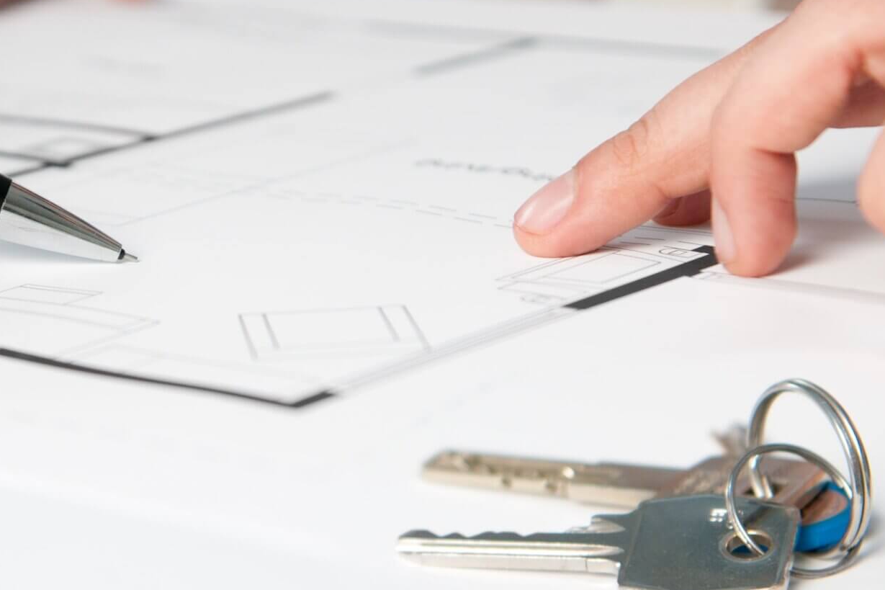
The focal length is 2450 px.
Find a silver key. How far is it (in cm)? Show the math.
Location: (643, 550)
Endpoints: (396, 547), (791, 554)
Size in the image = sqrt((791 - 396)**2 + (554 - 547)**2) = 395 px
True size ~ 5.3 cm
Depth = focal length * true size / size in the image = 2450 * 5.3 / 395 = 32.9 cm
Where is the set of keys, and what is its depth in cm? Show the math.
Location: (680, 513)
Endpoints: (400, 539), (868, 503)
Size in the image = sqrt((868 - 400)**2 + (539 - 503)**2) = 469 px
True size ~ 6.3 cm
Depth = focal length * true size / size in the image = 2450 * 6.3 / 469 = 32.9 cm
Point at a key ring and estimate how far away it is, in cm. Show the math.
Location: (842, 483)
Endpoints: (774, 385), (844, 567)
Size in the image = sqrt((844 - 774)**2 + (567 - 385)**2) = 195 px
True size ~ 2.6 cm
Depth = focal length * true size / size in the image = 2450 * 2.6 / 195 = 32.7 cm
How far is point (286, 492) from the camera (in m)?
0.348
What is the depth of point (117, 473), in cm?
35.8
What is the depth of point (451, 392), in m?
0.376
